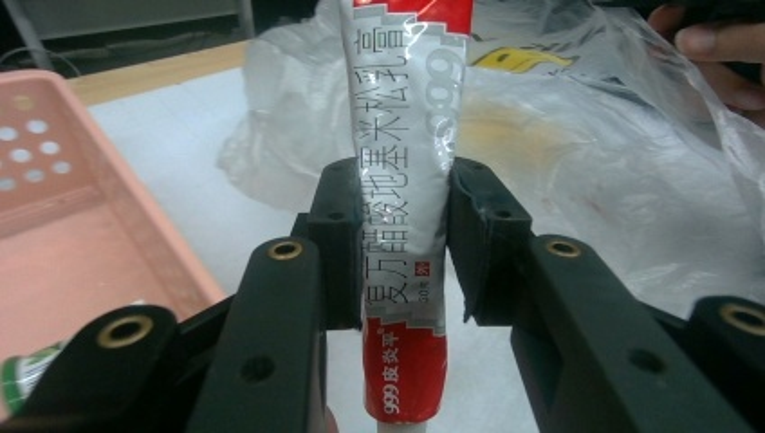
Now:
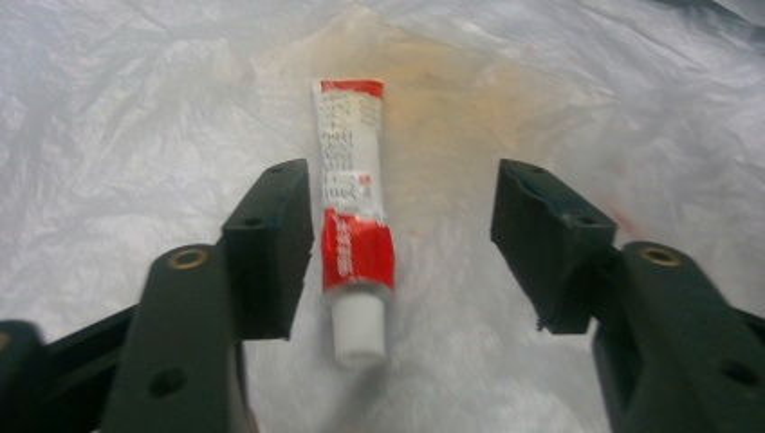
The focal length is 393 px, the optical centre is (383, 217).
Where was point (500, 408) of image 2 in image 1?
hidden
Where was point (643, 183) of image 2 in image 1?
[604, 182]
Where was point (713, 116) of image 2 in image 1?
[648, 157]
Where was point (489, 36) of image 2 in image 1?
[534, 109]
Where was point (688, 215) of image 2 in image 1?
[623, 197]
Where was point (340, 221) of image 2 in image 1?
hidden
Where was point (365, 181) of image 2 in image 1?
hidden
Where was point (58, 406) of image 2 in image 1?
on the gripper
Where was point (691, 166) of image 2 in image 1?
[631, 178]
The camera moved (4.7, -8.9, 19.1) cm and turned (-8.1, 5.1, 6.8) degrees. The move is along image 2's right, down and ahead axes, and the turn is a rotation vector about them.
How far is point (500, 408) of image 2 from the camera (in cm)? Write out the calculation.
In image 1: hidden, so can't triangulate
Estimated depth: about 11.1 cm
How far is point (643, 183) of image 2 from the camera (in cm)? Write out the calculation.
In image 1: (604, 182)
Lens distortion: small
Without the rotation = (604, 182) rotated by (8.1, -5.1, -6.8) degrees = (557, 104)
Shift in x = 557 - 643 = -86 px
Pixels from centre = 557 - 383 = 174 px
Depth = (focal length * move right - pixels from centre * move ahead) / shift = (393 * 4.7 - 174 * 19.1) / (-86) = (1847.1 - 3323.4) / (-86) = -1476.3 / (-86) = 17.2 cm
